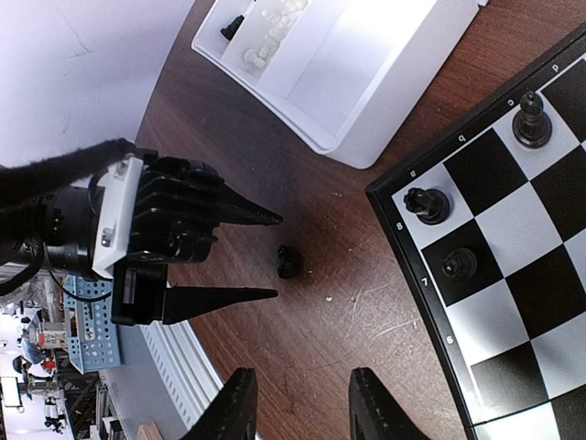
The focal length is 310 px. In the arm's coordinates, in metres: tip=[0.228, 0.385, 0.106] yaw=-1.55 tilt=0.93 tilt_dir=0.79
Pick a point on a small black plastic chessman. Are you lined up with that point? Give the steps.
Small black plastic chessman: at (532, 123)
Spot straight below the gripper: (414, 336)
Error right in the image ≈ 0.077 m
Error up in the image ≈ 0.089 m
Image right, in the arm's axes = (cos(yaw), sin(yaw)) = (cos(-1.55), sin(-1.55)) = (0.021, -1.000)
Image up, in the arm's axes = (-sin(yaw), cos(yaw)) = (1.000, 0.021)
Move = error right × image right + error up × image up = 0.077 × (0.021, -1.000) + 0.089 × (1.000, 0.021) = (0.091, -0.075) m
New position = tip + move = (0.228, 0.385) + (0.091, -0.075) = (0.319, 0.310) m
Length of the move = √(0.091² + (-0.075)²) = 0.118 m
Lined up (within 0.02 m)? 0.118 ≥ 0.02, so no
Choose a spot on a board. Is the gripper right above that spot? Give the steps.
Board: at (507, 325)
Spot straight below the gripper: (414, 336)
Error right in the image ≈ 0.054 m
Error up in the image ≈ 0.008 m
Image right, in the arm's axes = (cos(yaw), sin(yaw)) = (cos(-1.55), sin(-1.55)) = (0.021, -1.000)
Image up, in the arm's axes = (-sin(yaw), cos(yaw)) = (1.000, 0.021)
Move = error right × image right + error up × image up = 0.054 × (0.021, -1.000) + 0.008 × (1.000, 0.021) = (0.009, -0.054) m
New position = tip + move = (0.228, 0.385) + (0.009, -0.054) = (0.237, 0.331) m
Length of the move = √(0.009² + (-0.054)²) = 0.055 m
Lined up (within 0.02 m)? 0.055 ≥ 0.02, so no
